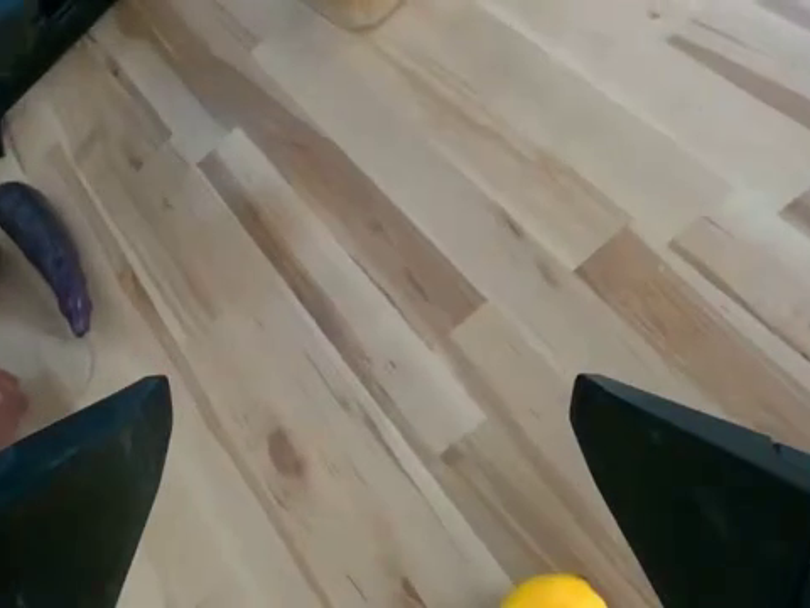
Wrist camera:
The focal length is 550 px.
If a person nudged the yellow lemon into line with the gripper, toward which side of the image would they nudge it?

left

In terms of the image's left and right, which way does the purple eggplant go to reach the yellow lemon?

right

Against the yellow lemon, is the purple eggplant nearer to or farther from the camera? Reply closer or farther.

farther

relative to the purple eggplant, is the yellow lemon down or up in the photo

down

